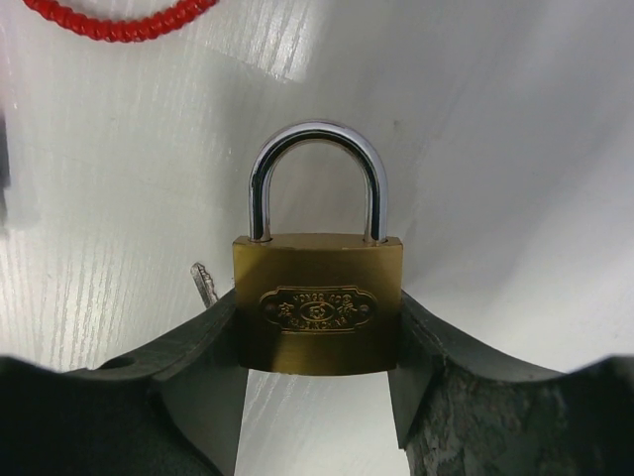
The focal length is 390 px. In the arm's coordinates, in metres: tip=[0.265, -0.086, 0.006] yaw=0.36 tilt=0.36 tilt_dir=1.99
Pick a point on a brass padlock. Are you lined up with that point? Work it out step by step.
Brass padlock: at (318, 295)
Where the gripper would land: (318, 290)
Gap right in the picture ~ 0.001 m
Gap up in the picture ~ 0.022 m
Picture right, in the arm's axes = (cos(yaw), sin(yaw)) = (cos(0.36), sin(0.36)) = (0.936, 0.352)
Picture up, in the arm's axes = (-sin(yaw), cos(yaw)) = (-0.352, 0.936)
Move = gap right * picture right + gap up * picture up = 0.001 * (0.936, 0.352) + 0.022 * (-0.352, 0.936) = (-0.007, 0.021) m
New position = tip + move = (0.265, -0.086) + (-0.007, 0.021) = (0.258, -0.065) m
Length of the move = sqrt((-0.007)**2 + 0.021**2) = 0.022 m
Lined up (within 0.02 m)? 0.022 >= 0.02, so no
